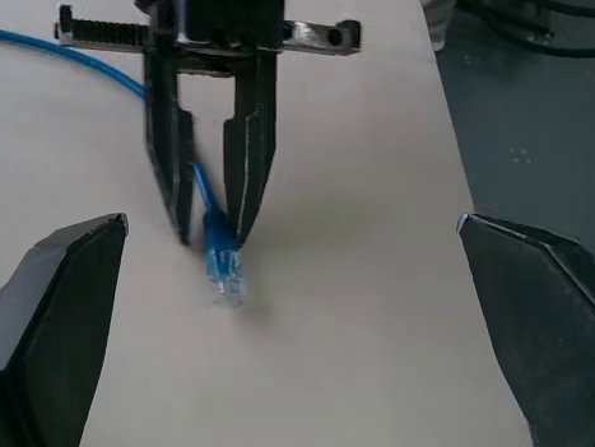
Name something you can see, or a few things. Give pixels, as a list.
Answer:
- blue cable (37, 43)

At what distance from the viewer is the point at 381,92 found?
27.7 centimetres

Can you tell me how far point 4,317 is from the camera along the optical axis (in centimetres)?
6.3

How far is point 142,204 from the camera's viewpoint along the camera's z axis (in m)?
0.200

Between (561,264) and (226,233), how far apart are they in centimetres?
13.8

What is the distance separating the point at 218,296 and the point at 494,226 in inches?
4.42

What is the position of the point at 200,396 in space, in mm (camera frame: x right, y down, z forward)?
(-32, 56, 162)

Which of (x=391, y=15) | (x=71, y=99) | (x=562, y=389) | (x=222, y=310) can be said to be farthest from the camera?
(x=391, y=15)

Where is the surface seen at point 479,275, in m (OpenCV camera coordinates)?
(0.035, 0.010, 0.101)

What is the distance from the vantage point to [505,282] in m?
0.091

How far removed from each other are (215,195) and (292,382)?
0.272 ft

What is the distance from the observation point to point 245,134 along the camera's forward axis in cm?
18.6

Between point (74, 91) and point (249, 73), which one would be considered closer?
point (249, 73)

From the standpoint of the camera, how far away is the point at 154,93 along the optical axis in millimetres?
179

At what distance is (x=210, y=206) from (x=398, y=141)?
0.105m

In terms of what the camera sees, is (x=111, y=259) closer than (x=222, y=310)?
Yes

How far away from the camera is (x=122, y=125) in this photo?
0.228 m

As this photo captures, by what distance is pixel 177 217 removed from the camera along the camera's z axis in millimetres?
187
